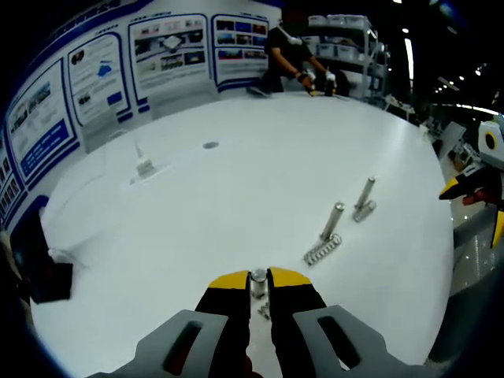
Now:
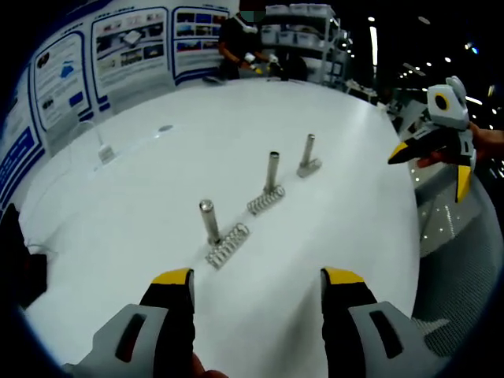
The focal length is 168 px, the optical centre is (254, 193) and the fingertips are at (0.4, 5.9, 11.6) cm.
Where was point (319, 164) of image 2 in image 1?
[373, 206]
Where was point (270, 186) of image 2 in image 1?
[327, 233]
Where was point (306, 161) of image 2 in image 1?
[362, 203]
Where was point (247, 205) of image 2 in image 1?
[304, 255]
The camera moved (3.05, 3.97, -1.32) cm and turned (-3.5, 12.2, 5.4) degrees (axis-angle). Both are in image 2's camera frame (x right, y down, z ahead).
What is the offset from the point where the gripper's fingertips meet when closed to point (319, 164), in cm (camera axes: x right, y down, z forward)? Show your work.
In image 1: (373, 206)
Lens distortion: too large to triangulate
Depth ≈ 26.8 cm
Right of the camera ≈ 11.0 cm
Down from the camera ≈ -4.9 cm
From the fingertips = (right, down, depth) - fingertips = (11.0, -4.9, 26.8) - (0.4, 5.9, 11.6) = (10.6, -10.8, 15.2) cm
Would closing now pinch that exact spot? no
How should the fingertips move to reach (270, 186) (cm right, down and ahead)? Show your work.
In image 1: (327, 233)
Lens distortion: too large to triangulate
Depth ≈ 21.5 cm
Right of the camera = (x - centre x) · depth / focal length = (270 - 254) · 21.5 / 168 = 2.0 cm
Down from the camera = (y - centre y) · depth / focal length = (186 - 193) · 21.5 / 168 = -0.9 cm
From the fingertips = (right, down, depth) - fingertips = (2.0, -0.9, 21.5) - (0.4, 5.9, 11.6) = (1.6, -6.8, 9.9) cm
Would closing now pinch that exact spot? no
